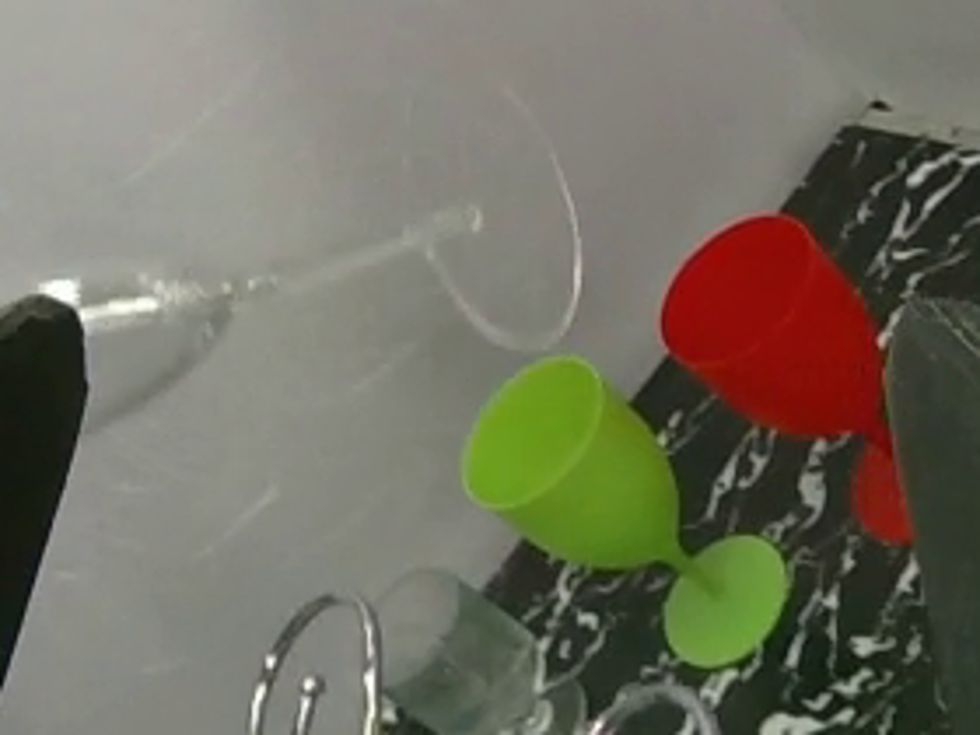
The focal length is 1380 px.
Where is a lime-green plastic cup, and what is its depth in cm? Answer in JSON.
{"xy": [544, 425], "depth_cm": 67.8}
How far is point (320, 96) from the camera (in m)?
0.79
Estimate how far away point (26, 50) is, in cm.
70.8
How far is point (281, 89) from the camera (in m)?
0.78
